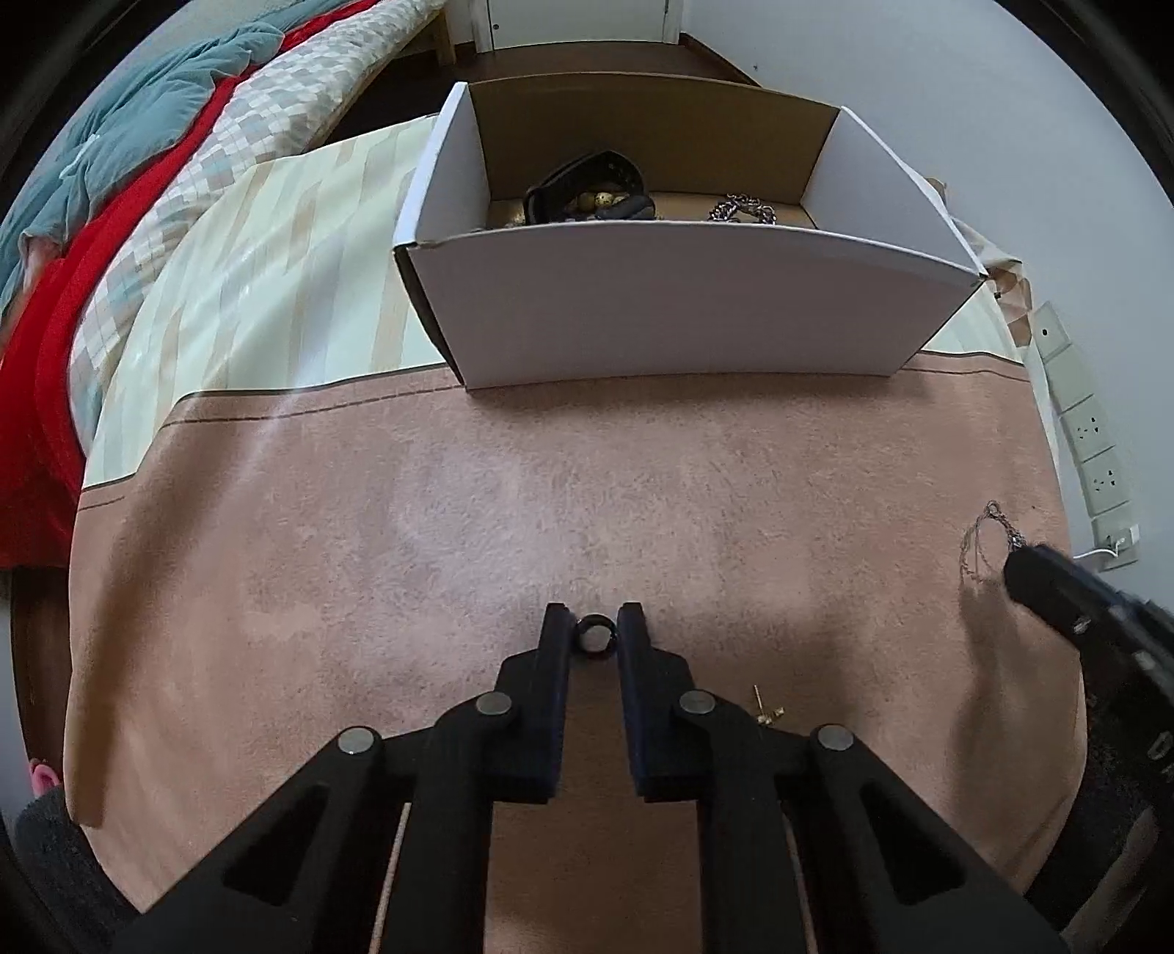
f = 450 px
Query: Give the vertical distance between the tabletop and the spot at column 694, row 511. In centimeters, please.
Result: ~0.0 centimeters.
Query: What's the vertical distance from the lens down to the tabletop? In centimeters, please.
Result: ~13.6 centimeters.
